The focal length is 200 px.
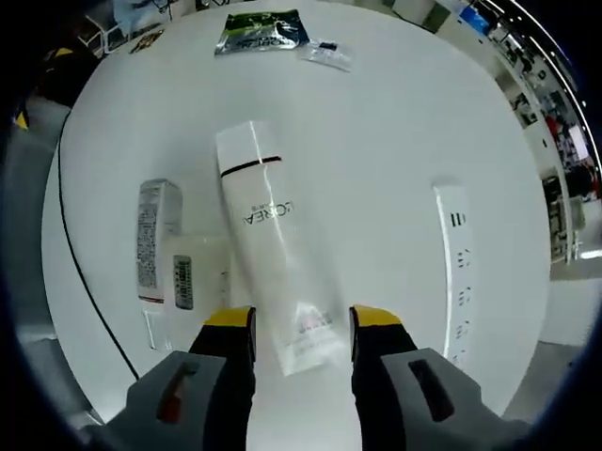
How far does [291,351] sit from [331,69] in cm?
27.2

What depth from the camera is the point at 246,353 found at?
66 mm

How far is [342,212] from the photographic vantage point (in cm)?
14.6

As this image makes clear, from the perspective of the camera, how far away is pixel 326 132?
6.09 inches

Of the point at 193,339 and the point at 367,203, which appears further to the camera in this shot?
the point at 367,203

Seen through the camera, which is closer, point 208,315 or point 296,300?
point 208,315

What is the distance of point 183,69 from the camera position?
15.3 cm

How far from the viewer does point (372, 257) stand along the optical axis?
0.14 m

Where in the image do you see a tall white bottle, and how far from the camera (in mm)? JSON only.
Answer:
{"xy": [271, 252], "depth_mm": 127}

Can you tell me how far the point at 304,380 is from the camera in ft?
0.40

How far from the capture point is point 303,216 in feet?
0.47

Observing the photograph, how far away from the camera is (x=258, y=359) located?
0.401 feet

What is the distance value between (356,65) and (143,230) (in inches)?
10.44

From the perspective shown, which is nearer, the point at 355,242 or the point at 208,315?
the point at 208,315

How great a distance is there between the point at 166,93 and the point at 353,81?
20.6 cm

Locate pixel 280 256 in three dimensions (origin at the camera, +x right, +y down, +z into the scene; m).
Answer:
(-0.014, 0.023, 0.129)

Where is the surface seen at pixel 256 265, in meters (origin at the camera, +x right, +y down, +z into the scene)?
(-0.031, 0.029, 0.129)
